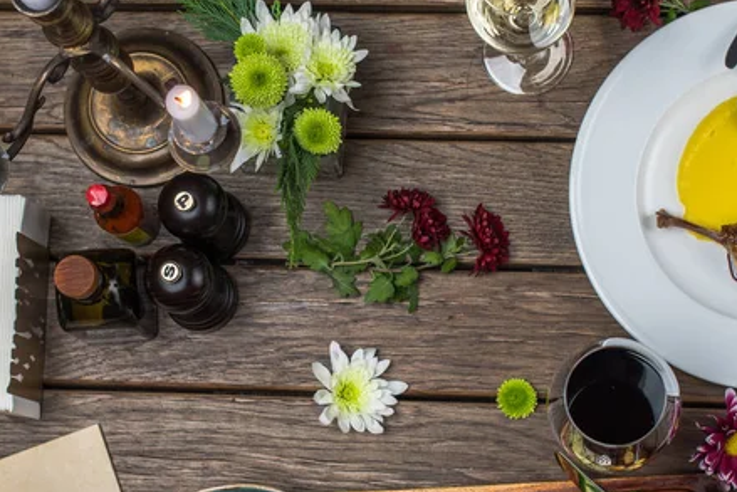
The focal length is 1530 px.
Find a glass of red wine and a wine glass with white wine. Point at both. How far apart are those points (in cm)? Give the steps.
Glass of red wine: at (615, 405), depth ≈ 102.1 cm
Wine glass with white wine: at (522, 14), depth ≈ 107.5 cm
Offset in the image plane ≈ 27.8 cm
Depth offset = 107.5 − 102.1 = 5.4 cm
Total distance = √(offset in the image plane² + depth offset²) = √(27.8² + 5.4²) = 28.3 cm
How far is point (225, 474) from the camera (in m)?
1.102
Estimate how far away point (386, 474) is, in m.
1.093
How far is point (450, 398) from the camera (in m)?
1.097
